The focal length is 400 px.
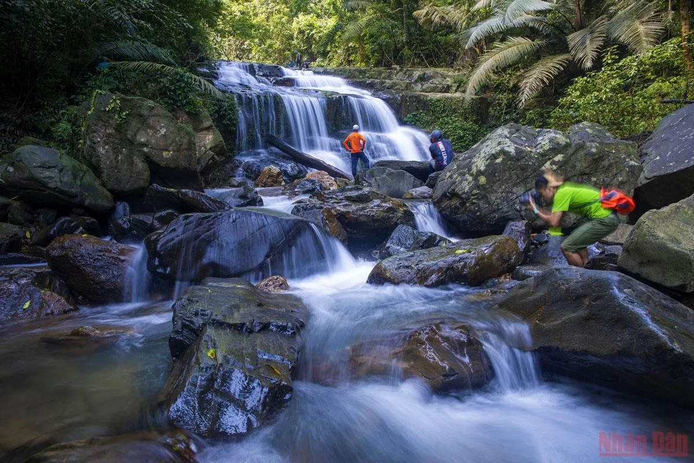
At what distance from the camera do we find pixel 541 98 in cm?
1435

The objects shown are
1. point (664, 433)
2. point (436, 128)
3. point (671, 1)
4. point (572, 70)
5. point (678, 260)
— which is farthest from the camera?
point (436, 128)

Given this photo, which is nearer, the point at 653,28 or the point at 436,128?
the point at 653,28

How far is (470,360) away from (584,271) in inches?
60.1

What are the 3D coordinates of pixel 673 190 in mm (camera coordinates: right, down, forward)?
(5290, -670, 6414)

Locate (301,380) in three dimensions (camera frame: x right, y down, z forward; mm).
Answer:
(-441, 1447, 3846)

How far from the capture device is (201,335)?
3504 millimetres

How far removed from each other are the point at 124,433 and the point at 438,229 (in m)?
6.75

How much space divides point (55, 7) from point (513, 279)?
35.9 ft

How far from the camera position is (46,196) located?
713cm

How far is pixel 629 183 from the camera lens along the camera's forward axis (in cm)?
696

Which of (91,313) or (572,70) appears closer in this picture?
(91,313)

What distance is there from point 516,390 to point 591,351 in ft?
2.55

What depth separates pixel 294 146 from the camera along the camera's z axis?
44.7 ft

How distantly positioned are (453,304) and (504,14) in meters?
12.6

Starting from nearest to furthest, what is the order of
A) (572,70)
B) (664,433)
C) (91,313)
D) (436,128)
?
(664,433) < (91,313) < (572,70) < (436,128)

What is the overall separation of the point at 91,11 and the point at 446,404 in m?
11.4

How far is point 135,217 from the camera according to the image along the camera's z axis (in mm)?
7418

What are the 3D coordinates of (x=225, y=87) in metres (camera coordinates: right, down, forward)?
(-4.47, -5.32, 14.60)

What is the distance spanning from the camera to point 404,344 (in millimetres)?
3951

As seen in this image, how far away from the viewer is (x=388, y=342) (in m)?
4.12

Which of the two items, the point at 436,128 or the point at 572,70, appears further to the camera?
the point at 436,128

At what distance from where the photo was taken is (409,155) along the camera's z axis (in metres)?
14.2
